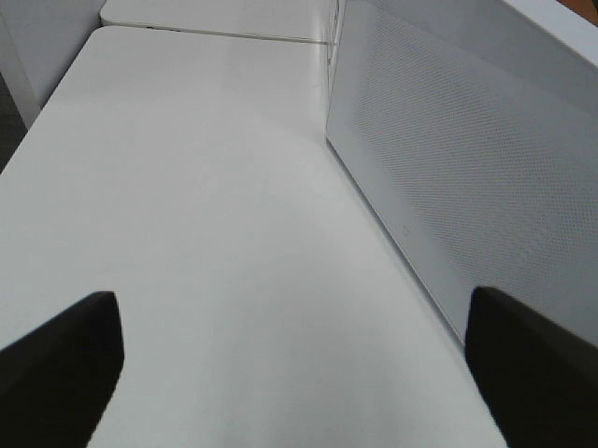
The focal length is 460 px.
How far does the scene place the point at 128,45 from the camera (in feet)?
2.157

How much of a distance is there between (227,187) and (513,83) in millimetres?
300

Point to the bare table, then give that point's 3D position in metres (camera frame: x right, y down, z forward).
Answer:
(206, 233), at (-0.087, 0.029, 0.444)

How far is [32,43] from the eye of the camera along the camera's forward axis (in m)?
0.537

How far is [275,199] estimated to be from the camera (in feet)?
1.577

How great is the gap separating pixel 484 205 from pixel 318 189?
0.207 meters

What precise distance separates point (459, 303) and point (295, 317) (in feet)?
0.442

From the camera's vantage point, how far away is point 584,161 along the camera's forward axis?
0.237 metres

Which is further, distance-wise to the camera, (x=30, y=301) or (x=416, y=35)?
(x=30, y=301)

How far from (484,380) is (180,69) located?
1.958 feet

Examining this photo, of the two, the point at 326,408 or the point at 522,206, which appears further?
the point at 326,408

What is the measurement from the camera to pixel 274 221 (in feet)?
1.511

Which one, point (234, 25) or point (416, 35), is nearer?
point (416, 35)

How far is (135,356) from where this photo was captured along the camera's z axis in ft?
1.185

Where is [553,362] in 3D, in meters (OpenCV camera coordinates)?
(0.048, 0.030, 0.086)

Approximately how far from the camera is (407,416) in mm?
344

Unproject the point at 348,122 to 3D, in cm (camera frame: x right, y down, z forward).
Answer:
(5.4, -8.6, 48.7)

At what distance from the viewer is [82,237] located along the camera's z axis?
1.418 feet
